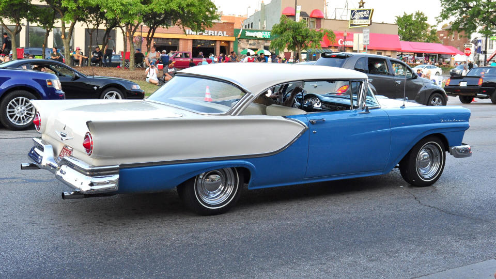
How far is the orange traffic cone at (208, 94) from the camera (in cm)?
523.4
